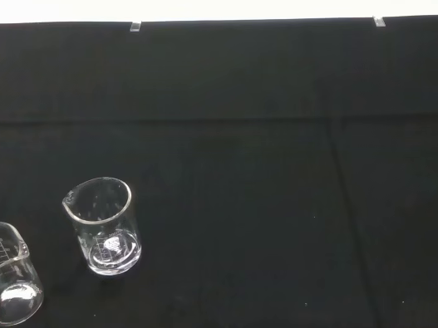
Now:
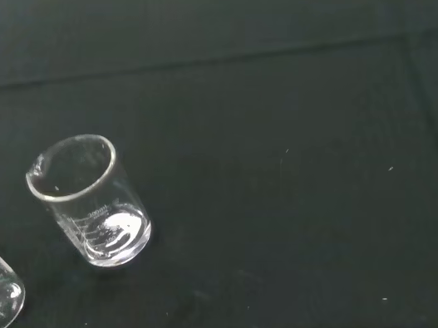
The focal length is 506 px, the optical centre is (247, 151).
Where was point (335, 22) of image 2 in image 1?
[281, 101]
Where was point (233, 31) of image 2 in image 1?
[202, 97]
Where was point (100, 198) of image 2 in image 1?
[117, 224]
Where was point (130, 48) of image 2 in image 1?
[116, 101]
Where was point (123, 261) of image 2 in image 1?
[120, 272]
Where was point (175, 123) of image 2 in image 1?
[157, 169]
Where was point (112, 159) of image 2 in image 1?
[129, 197]
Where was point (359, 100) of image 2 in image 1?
[296, 166]
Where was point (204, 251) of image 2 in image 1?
[182, 268]
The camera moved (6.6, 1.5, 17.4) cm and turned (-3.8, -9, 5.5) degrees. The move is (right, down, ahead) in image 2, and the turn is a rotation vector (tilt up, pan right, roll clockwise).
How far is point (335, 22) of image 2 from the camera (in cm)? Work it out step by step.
Same point in image 1: (281, 101)
Lens distortion: small
Corrected for the turn = (281, 101) rotated by (3.8, 9, -5.5) degrees = (356, 58)
Shift in y = 58 - 22 = 36 px
Pixels from centre = 58 - 151 = -93 px
Depth = (focal length · move down - pixels from centre · move ahead) / shift = (506 · 1.5 - (-93) · 17.4) / 36 = (759 - (-1618.2)) / 36 = 2377.2 / 36 = 66.0 cm
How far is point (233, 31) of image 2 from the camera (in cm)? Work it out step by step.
Same point in image 1: (202, 97)
Lens distortion: small
Corrected for the turn = (202, 97) rotated by (3.8, 9, -5.5) degrees = (275, 64)
Shift in x = 275 - 233 = 42 px
Pixels from centre = 275 - 247 = 28 px
Depth = (focal length · move right - pixels from centre · move ahead) / shift = (506 · 6.6 - 28 · 17.4) / 42 = (3339.6 - 487.2) / 42 = 2852.4 / 42 = 67.9 cm
